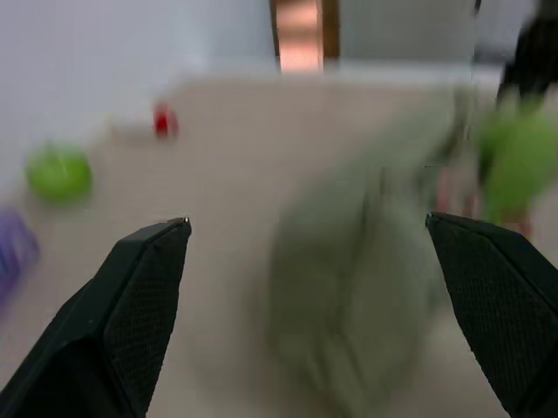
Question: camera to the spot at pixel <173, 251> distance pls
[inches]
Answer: 4

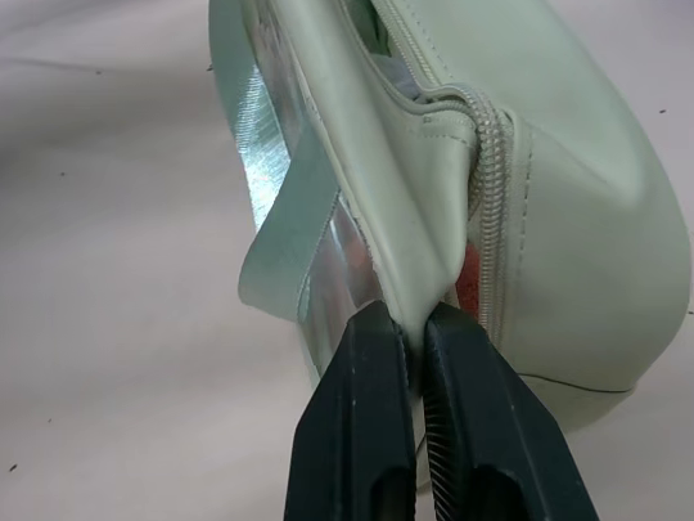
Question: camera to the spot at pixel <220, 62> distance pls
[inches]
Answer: 9

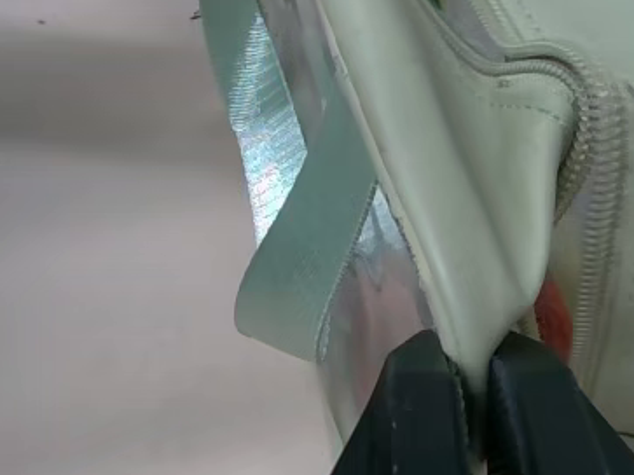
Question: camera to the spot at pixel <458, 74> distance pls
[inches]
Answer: 4

